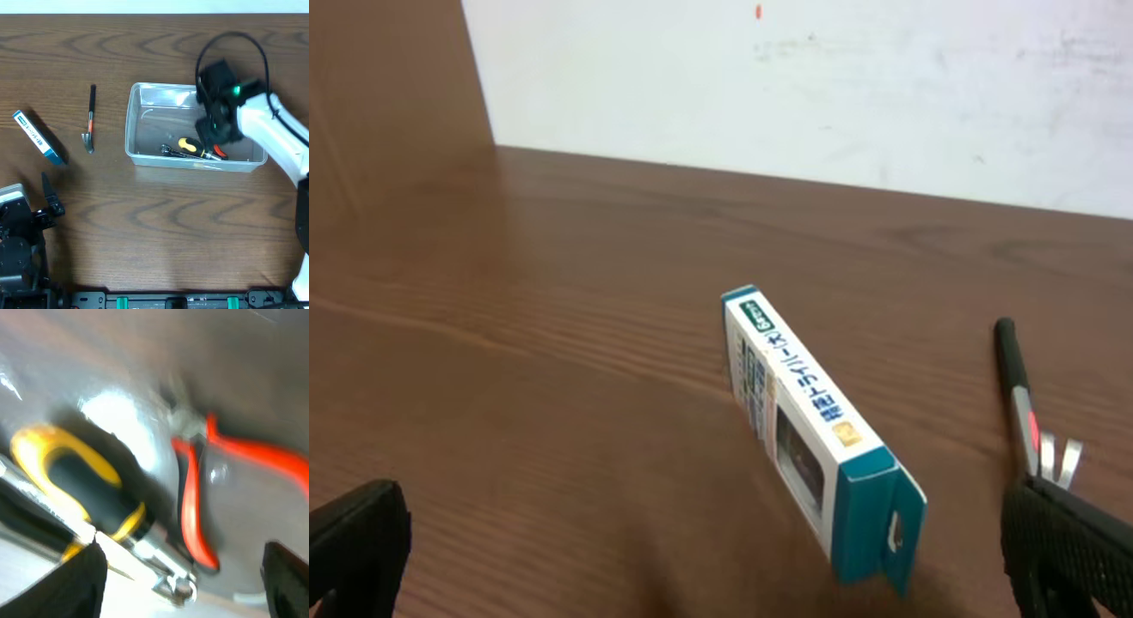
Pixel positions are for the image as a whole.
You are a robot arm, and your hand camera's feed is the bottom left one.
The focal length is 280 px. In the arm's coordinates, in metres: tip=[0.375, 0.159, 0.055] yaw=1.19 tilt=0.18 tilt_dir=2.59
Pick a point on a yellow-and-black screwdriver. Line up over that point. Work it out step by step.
Yellow-and-black screwdriver: pixel (78, 476)
Spot straight below the gripper: (179, 495)
Error right in the image ~ -0.049 m
Error up in the image ~ 0.017 m
Image right, in the arm's axes = (cos(yaw), sin(yaw)) = (cos(1.19), sin(1.19)) = (0.372, 0.928)
Image up, in the arm's axes = (-sin(yaw), cos(yaw)) = (-0.928, 0.372)
Move = error right * image right + error up * image up = -0.049 * (0.372, 0.928) + 0.017 * (-0.928, 0.372) = (-0.034, -0.039) m
Goal = tip + move = (0.375, 0.159) + (-0.034, -0.039) = (0.341, 0.120) m
Distance to move = sqrt((-0.034)**2 + (-0.039)**2) = 0.052 m
Already lined up (within 0.02 m)? 0.052 >= 0.02, so no
